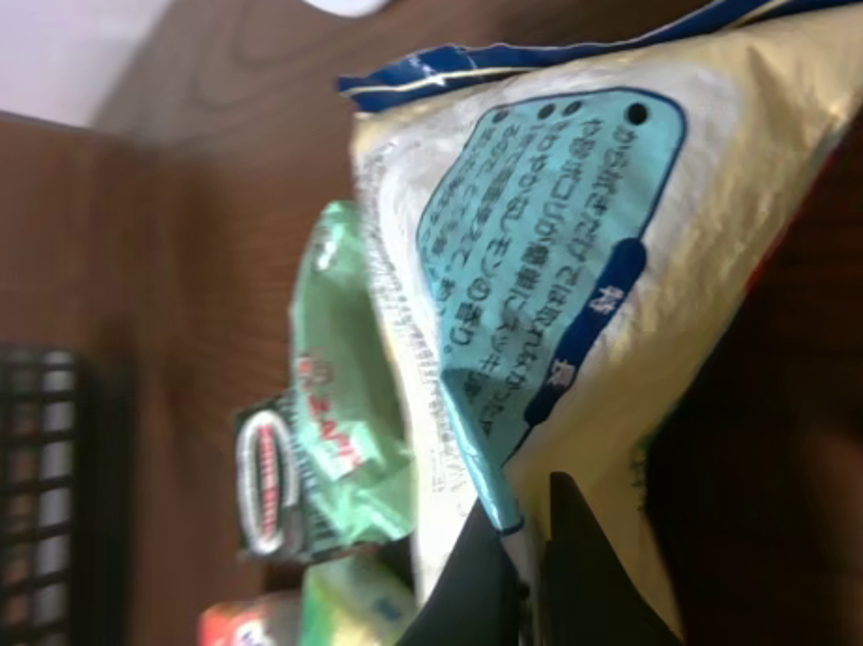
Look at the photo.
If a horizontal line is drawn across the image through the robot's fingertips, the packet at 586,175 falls above it.
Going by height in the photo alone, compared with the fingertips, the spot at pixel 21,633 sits lower.
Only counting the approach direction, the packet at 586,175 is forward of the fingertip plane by 2.8 centimetres.
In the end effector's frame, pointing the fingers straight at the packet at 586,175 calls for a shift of 1.2 centimetres right and 4.9 centimetres up.
